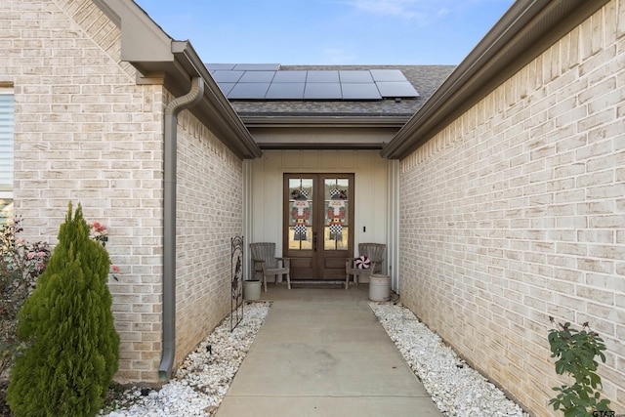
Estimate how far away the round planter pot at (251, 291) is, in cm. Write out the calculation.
Opposite edges: (252, 279), (252, 300)
Actual span ~ 36.3 cm
Span in pixels = 300 - 279 = 21 px
Focal length ~ 370 px
Depth = focal length * actual span / span in pixels = 370 * 36.3 / 21 = 639.6 cm
